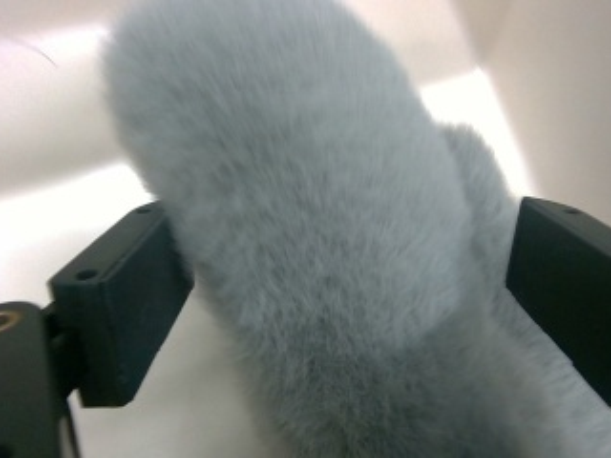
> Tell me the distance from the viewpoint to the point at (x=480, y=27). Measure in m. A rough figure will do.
0.19 m
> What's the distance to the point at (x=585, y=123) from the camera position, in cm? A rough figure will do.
19 cm
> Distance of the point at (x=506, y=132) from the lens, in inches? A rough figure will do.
7 in
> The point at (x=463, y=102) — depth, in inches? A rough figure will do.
7 in
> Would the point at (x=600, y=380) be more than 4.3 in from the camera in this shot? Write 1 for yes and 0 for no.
0
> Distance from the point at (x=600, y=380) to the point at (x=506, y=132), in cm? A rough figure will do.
14 cm
